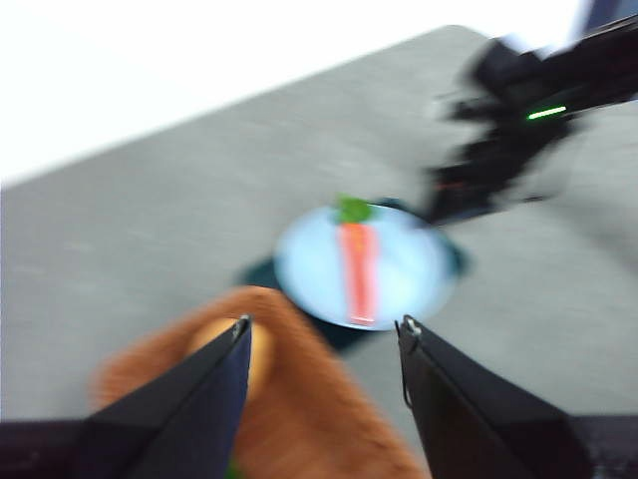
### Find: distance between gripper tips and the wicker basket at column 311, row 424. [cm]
Around 34.4 cm.

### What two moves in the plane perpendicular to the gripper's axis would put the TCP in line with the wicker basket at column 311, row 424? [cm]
Left by 1.5 cm, then down by 25.1 cm.

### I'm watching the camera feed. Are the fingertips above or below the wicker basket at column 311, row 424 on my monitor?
Above.

